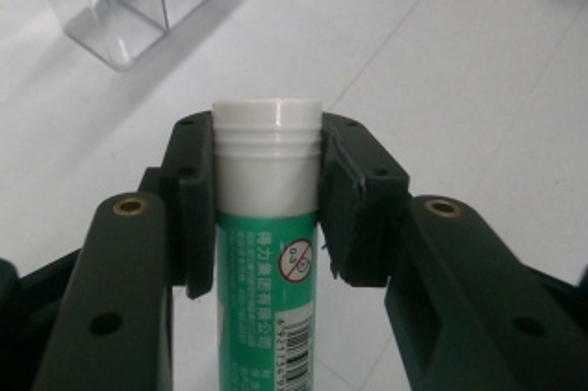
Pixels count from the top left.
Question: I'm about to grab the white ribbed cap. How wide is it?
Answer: roughly 2.2 cm

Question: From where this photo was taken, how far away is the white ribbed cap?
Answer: roughly 8.2 cm

